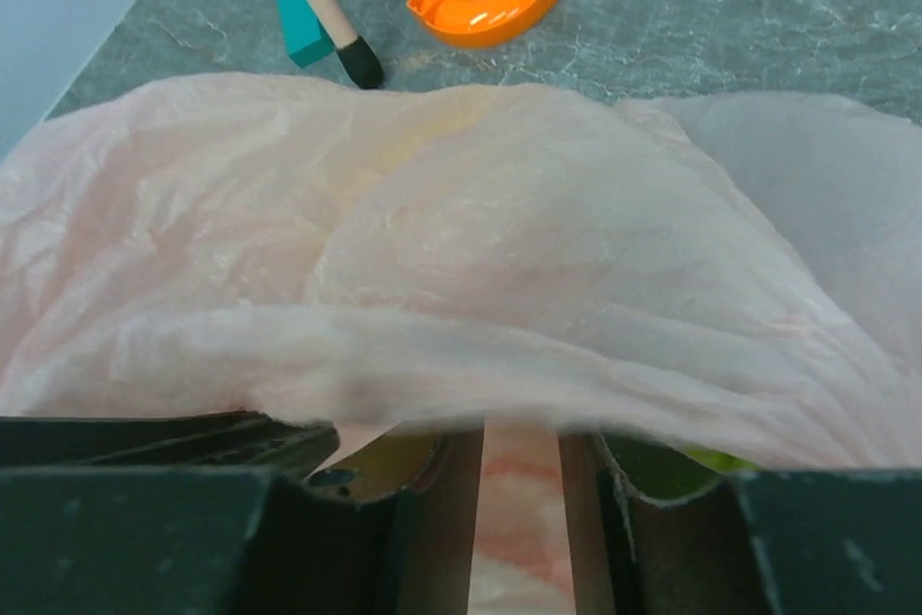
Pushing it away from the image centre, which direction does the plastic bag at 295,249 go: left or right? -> left
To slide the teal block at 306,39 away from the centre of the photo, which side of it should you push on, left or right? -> right
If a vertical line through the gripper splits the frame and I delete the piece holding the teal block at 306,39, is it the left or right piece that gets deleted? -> left
